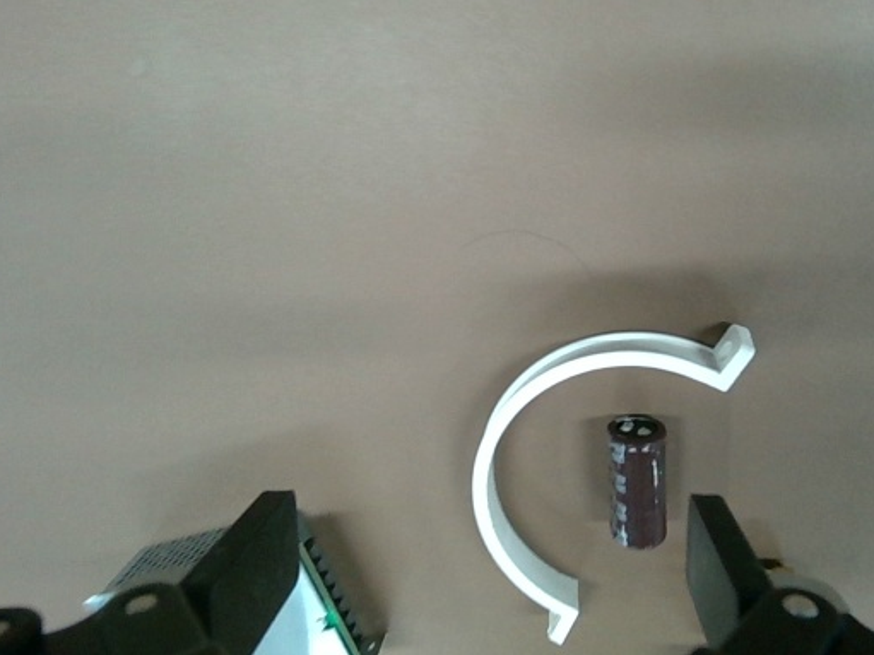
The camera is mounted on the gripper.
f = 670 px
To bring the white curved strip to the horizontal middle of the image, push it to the left.
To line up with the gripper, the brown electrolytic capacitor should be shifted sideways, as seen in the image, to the left.
